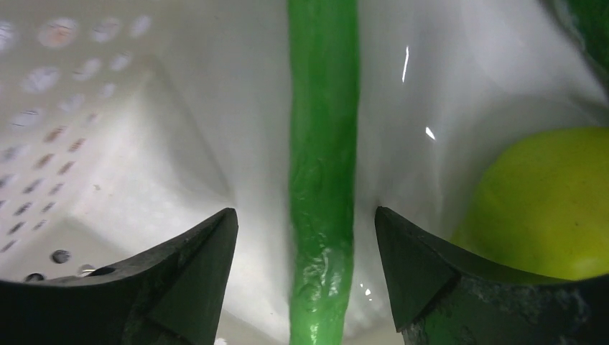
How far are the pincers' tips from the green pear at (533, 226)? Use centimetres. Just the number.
9.0
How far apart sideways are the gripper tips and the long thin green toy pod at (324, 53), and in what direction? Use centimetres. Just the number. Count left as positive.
-0.6
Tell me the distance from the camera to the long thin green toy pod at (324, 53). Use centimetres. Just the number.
9.7
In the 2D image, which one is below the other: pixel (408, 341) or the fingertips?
pixel (408, 341)
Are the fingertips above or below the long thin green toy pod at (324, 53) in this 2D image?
below
